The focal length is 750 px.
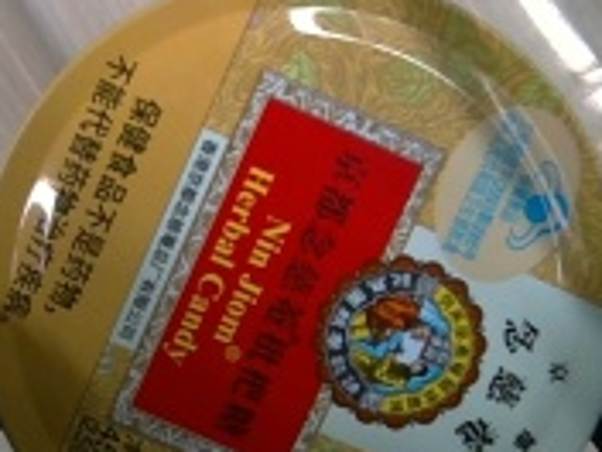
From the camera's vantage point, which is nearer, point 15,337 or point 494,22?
point 15,337

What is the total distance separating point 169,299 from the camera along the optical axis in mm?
72

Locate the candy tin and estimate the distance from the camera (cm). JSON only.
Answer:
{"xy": [299, 279], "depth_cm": 7.3}

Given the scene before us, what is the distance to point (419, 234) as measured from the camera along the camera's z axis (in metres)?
0.074

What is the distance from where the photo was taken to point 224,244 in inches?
2.85

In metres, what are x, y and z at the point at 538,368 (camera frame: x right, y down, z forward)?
(0.023, 0.014, 0.077)

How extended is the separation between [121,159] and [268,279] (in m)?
0.018

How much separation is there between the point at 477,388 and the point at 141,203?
0.124 feet

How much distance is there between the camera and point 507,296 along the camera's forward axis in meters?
0.076

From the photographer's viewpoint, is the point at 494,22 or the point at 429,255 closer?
the point at 429,255

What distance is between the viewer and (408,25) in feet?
0.237

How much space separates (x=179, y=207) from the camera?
72 millimetres

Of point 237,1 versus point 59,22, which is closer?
point 237,1

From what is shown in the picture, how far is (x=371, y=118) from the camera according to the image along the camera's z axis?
7.2cm

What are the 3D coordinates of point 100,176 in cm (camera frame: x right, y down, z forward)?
(-2.0, -0.5, 7.1)

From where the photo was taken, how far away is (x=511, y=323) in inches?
2.99

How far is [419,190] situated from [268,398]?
0.025 m
